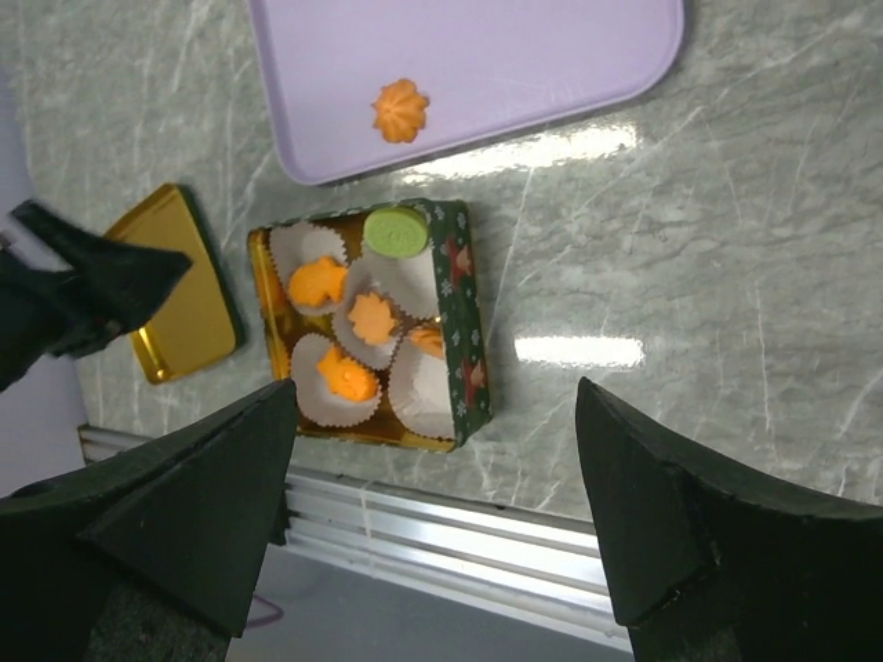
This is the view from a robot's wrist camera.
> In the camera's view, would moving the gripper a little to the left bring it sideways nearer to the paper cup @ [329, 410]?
Yes.
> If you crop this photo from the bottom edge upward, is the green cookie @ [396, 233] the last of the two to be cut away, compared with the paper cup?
Yes.
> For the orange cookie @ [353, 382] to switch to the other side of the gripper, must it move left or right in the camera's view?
Right.
